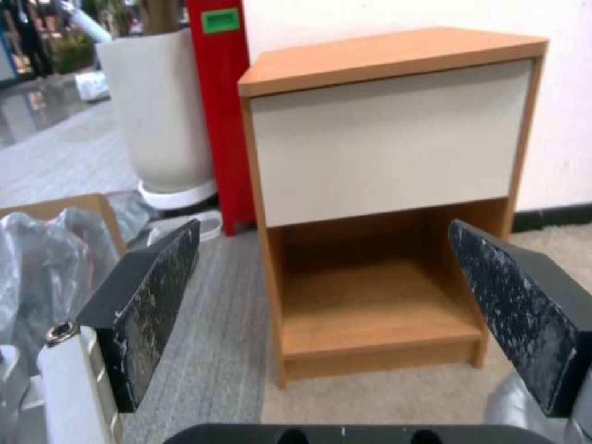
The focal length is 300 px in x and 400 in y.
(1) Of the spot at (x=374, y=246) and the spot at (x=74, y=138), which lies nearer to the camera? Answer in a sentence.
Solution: The spot at (x=374, y=246) and the spot at (x=74, y=138) differ in depth, and the closer of them is the spot at (x=374, y=246).
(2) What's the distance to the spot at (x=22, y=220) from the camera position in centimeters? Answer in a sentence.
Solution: The spot at (x=22, y=220) has a depth from the camera of 56.3 cm.
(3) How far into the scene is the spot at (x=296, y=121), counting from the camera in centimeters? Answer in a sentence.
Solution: Along the camera's viewing axis, the spot at (x=296, y=121) is 38.9 cm out.
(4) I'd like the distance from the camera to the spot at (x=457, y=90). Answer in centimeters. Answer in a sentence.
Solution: The distance from the camera to the spot at (x=457, y=90) is 37.9 cm.
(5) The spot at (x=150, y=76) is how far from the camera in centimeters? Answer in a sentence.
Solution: The camera is separated from the spot at (x=150, y=76) by 91.9 cm.
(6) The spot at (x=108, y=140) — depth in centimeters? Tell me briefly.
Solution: The spot at (x=108, y=140) is at a depth of 224.7 cm.
